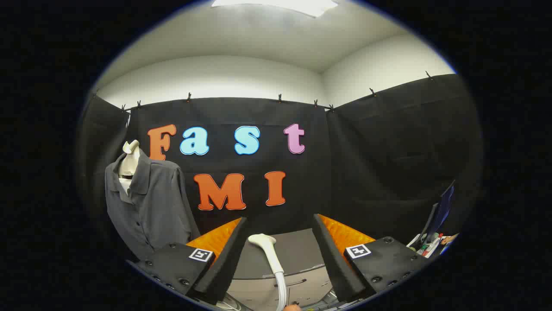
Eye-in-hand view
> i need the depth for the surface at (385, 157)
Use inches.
It's roughly 34.0 inches from the lens.
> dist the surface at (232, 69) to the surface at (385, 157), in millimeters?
Estimated: 1840 millimeters.
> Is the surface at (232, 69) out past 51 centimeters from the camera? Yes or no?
Yes.
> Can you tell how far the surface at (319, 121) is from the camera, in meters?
It's 1.407 meters away.
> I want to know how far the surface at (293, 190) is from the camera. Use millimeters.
It's about 1195 millimeters away.
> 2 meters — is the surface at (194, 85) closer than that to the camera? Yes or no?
Yes.
